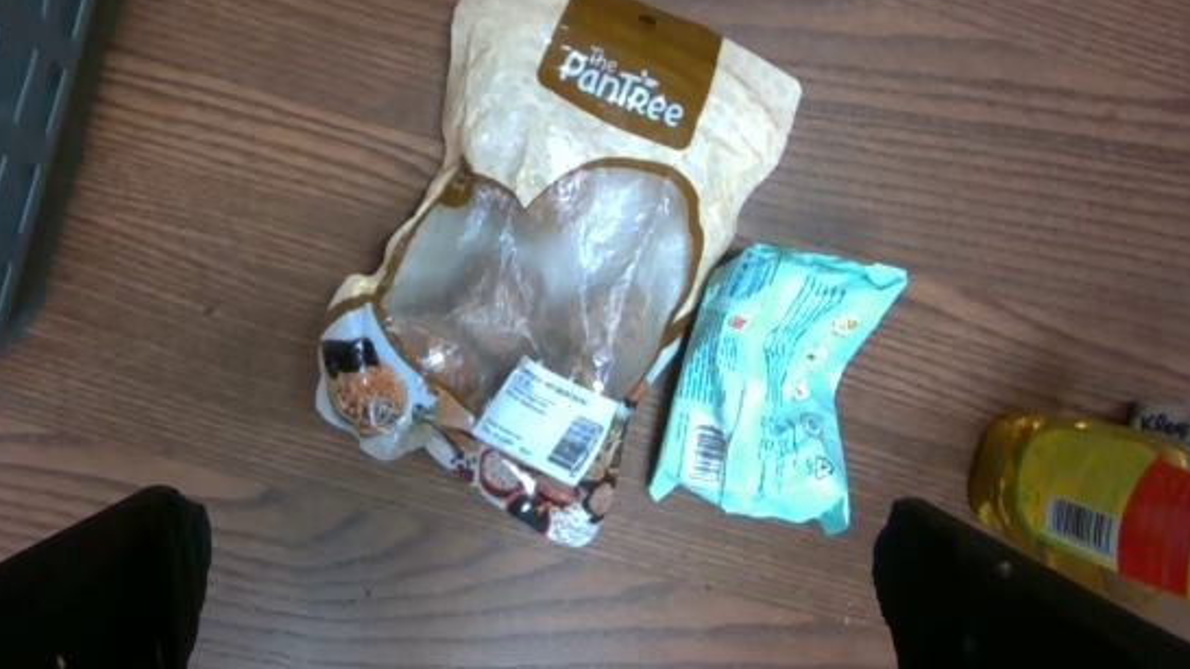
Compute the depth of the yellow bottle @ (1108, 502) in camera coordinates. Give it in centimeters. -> Around 26.6 centimeters
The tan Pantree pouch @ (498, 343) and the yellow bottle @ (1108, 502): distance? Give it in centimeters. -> Around 24.0 centimeters
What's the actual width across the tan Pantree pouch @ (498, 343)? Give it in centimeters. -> Around 11.9 centimeters
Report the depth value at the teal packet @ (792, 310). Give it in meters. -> Around 0.288 meters
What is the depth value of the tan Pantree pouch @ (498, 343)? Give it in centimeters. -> Around 27.8 centimeters
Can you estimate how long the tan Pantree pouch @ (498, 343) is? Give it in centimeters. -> Around 20.9 centimeters
